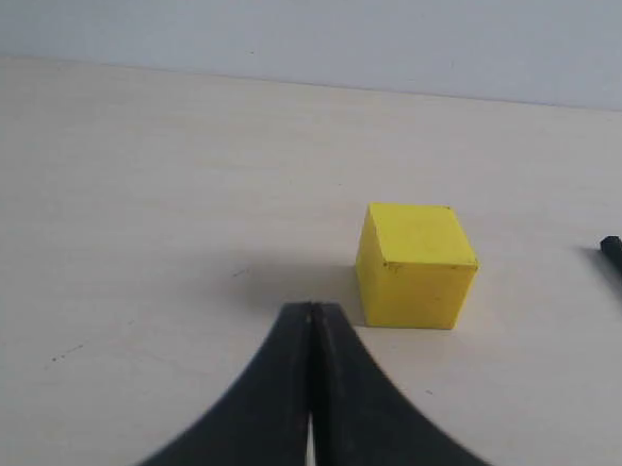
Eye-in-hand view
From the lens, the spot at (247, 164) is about 50 centimetres away.
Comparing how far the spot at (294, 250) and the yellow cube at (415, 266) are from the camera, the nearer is the yellow cube at (415, 266).
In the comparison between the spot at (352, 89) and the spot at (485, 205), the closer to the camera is the spot at (485, 205).
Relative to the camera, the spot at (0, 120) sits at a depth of 51 centimetres.
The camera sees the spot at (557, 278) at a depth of 41 centimetres.
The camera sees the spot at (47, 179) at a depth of 45 centimetres.
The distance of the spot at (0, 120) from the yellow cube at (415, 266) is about 44 centimetres.
